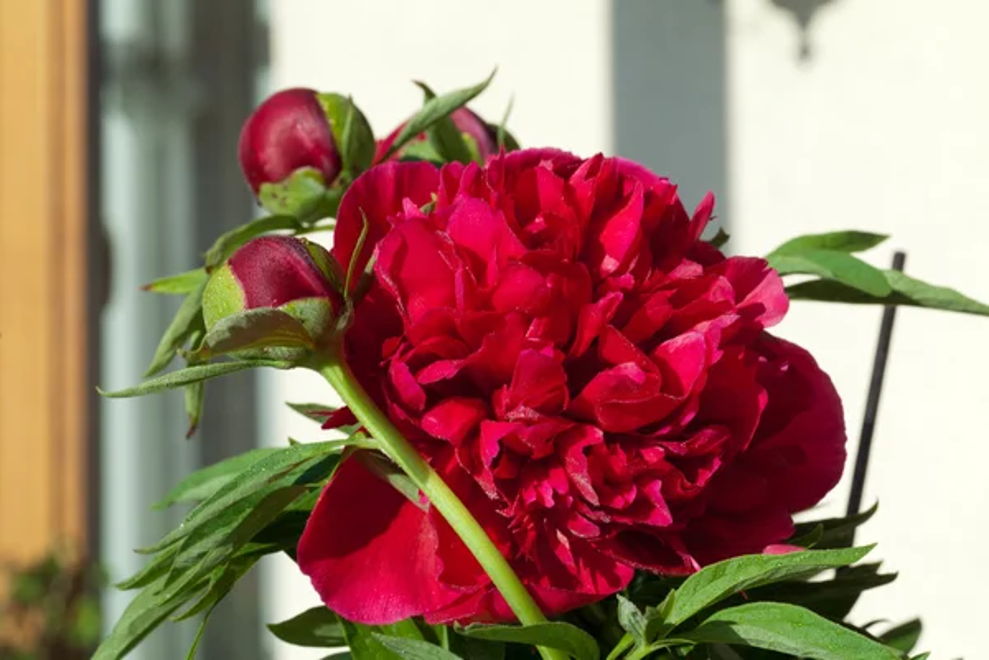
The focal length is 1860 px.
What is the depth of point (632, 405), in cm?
45.7
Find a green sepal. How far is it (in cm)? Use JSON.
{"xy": [261, 335], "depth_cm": 45.0}
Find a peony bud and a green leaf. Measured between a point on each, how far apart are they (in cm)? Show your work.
Peony bud: pixel (277, 289), depth ≈ 46.3 cm
Green leaf: pixel (752, 576), depth ≈ 44.8 cm
Gap in the image plane ≈ 13.5 cm
Depth gap = 46.3 - 44.8 = 1.5 cm
Straight-line distance = sqrt(gap in the image plane^2 + depth gap^2) = sqrt(13.5^2 + 1.5^2) = 13.6 cm
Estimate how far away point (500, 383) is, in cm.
46.9
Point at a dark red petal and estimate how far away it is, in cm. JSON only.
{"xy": [371, 551], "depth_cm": 47.9}
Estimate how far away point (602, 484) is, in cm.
45.7
